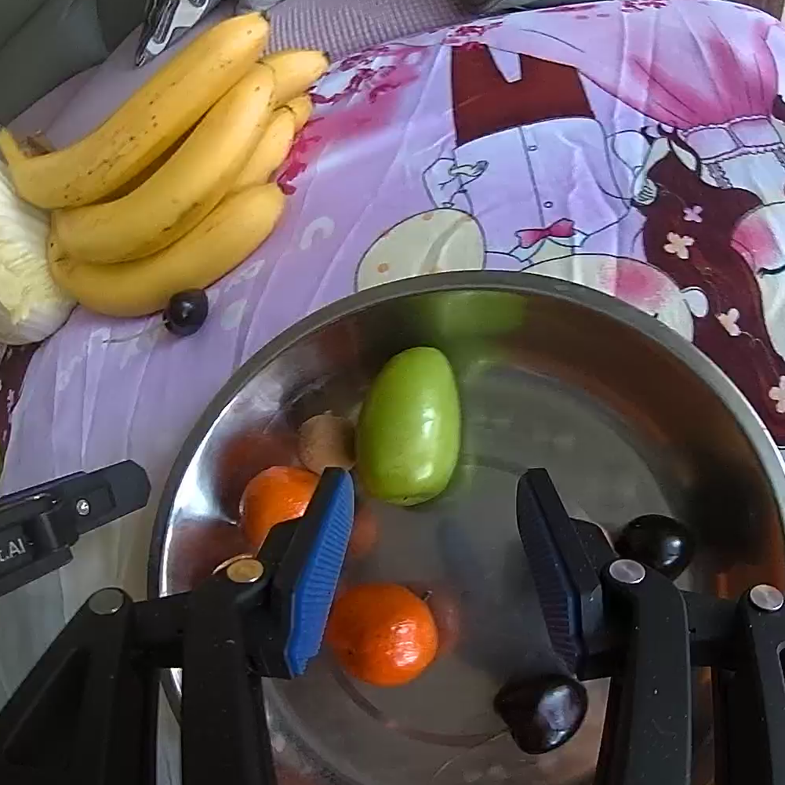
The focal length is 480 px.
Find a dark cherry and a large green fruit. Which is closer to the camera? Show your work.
Dark cherry: at (540, 711), depth ~ 11.4 cm
Large green fruit: at (410, 414), depth ~ 15.5 cm
Compare the depths: 11.4 < 15.5
Closer: dark cherry
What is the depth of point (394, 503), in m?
0.175
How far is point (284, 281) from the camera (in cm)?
22.8
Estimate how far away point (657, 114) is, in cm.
21.8
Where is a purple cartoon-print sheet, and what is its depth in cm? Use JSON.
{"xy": [671, 155], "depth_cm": 20.3}
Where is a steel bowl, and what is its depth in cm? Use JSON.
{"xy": [576, 386], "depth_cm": 16.9}
